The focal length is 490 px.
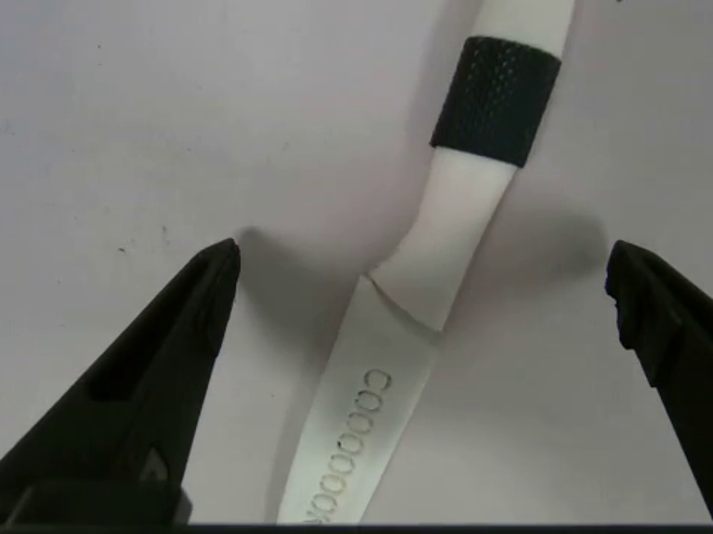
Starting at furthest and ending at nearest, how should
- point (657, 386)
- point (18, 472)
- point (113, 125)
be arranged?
point (113, 125) → point (657, 386) → point (18, 472)

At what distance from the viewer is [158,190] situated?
0.121 metres

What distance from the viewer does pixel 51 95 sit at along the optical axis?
0.379 feet

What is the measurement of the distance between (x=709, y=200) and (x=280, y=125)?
10.7cm

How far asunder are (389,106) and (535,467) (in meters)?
0.111

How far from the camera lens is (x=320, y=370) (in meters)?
0.132

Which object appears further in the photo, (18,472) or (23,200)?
(23,200)

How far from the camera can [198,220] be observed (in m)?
0.122

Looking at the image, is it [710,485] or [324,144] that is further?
[324,144]

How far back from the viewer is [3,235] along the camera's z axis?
0.127m

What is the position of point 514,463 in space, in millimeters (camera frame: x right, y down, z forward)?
(47, 58, 139)

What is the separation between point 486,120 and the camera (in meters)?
0.101

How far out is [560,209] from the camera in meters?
0.116

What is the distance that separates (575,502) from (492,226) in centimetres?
9.2

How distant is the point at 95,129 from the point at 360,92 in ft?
0.206

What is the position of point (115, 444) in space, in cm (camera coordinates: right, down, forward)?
(-3.3, 2.4, 6.8)

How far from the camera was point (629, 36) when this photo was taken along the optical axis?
0.339 ft

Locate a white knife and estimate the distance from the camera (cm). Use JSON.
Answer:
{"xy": [431, 282], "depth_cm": 11.5}
